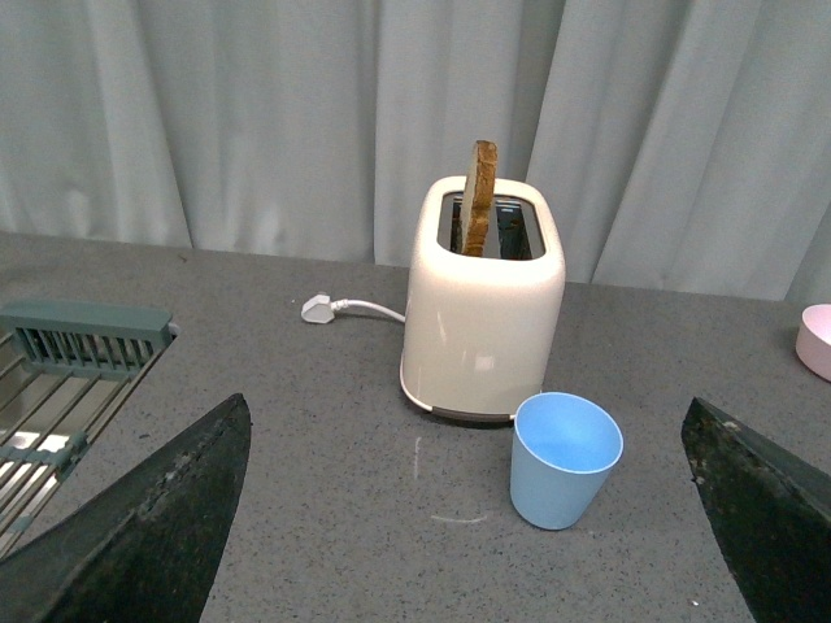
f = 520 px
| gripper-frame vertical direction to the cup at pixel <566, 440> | down |
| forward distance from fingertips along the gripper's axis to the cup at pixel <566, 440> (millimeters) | 235 |
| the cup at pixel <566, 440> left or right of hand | right |
